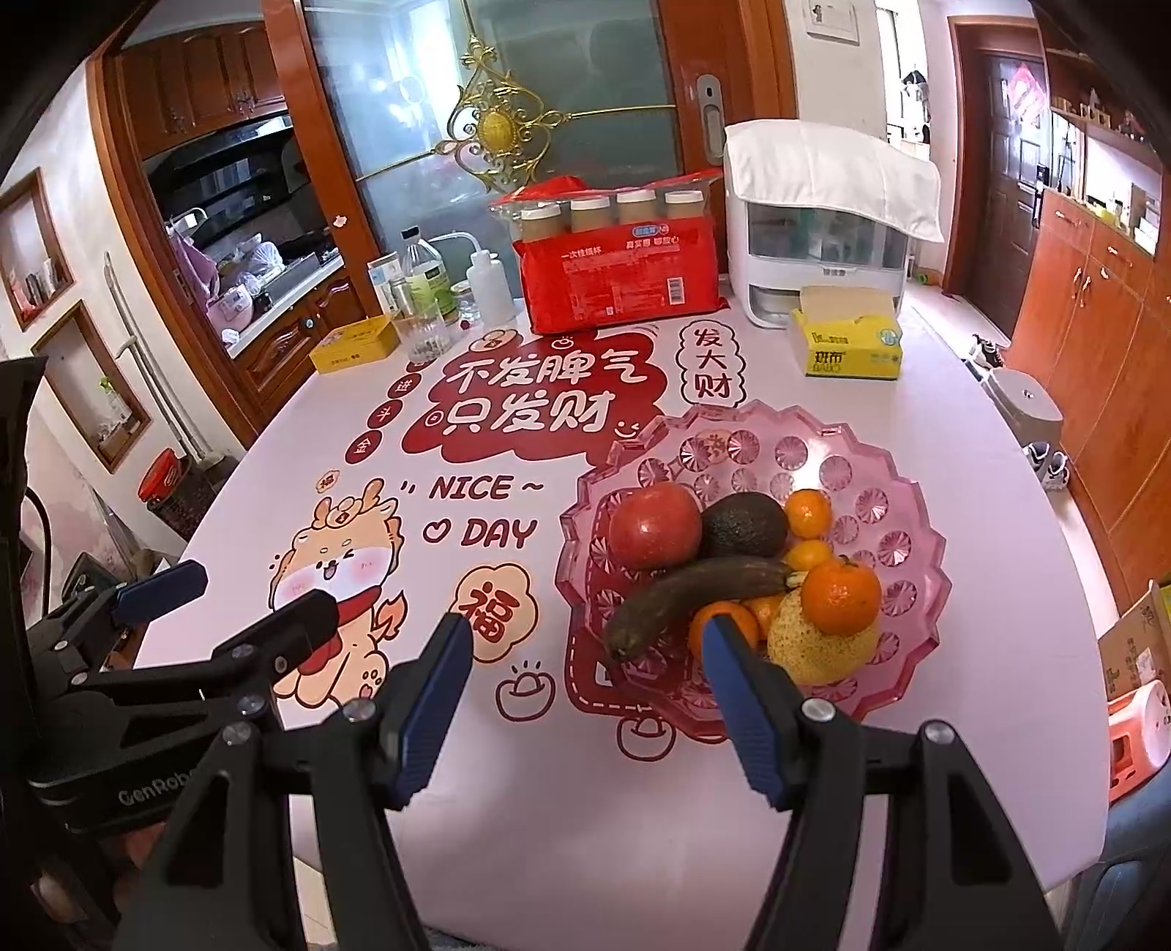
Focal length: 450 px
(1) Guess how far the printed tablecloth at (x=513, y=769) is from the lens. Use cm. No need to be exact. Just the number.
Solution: 27
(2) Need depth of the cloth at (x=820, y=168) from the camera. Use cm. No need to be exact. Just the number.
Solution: 36
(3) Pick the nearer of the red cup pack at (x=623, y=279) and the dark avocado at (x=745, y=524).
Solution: dark avocado
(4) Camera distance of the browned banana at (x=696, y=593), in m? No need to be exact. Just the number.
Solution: 0.27
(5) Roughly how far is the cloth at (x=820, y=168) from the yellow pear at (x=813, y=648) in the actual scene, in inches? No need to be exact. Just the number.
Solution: 21
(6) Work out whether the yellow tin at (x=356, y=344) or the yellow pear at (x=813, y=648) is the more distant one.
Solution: yellow tin
